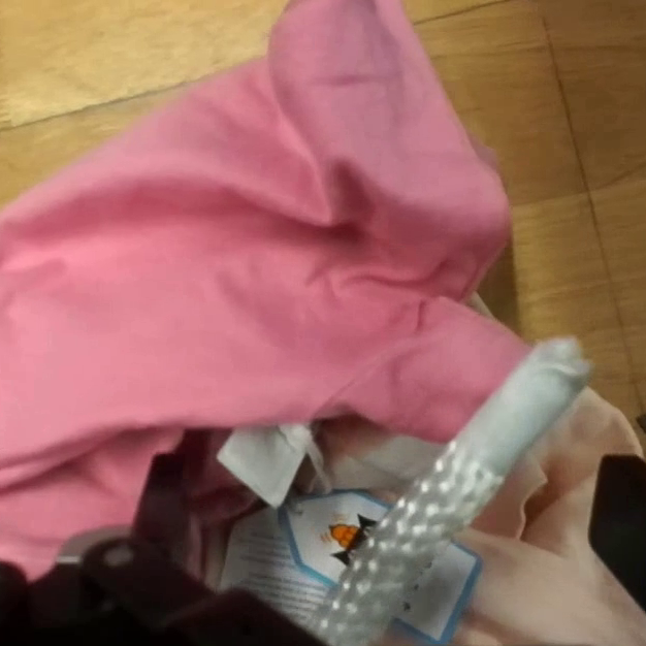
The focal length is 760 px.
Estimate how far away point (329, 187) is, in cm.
15.5
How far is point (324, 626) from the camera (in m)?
0.161
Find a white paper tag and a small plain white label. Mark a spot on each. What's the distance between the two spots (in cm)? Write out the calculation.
White paper tag: at (330, 526), depth ≈ 19.0 cm
Small plain white label: at (262, 467), depth ≈ 16.1 cm
Gap across the image ≈ 2.5 cm
Depth gap = 19.0 - 16.1 = 2.9 cm
Straight-line distance = √(gap across the image² + depth gap²) = √(2.5² + 2.9²) = 3.8 cm
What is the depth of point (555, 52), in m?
0.260
